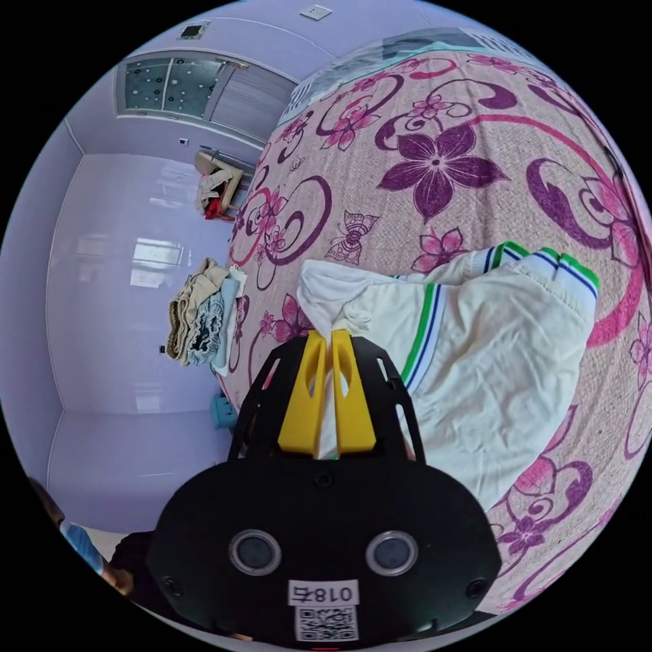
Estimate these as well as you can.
pixel [333, 239] range from camera (metres)	0.27
measured depth of pixel [237, 302] (metres)	0.53
direct distance pixel [203, 314]–pixel [237, 302] (metres)	0.11
measured depth of pixel [259, 395] (metres)	0.08
more distant: pixel [215, 387] or pixel [193, 350]	pixel [215, 387]
pixel [374, 197] compared to pixel [203, 314], nearer	pixel [374, 197]
d(pixel [374, 197], pixel [333, 239]) (metres)	0.09
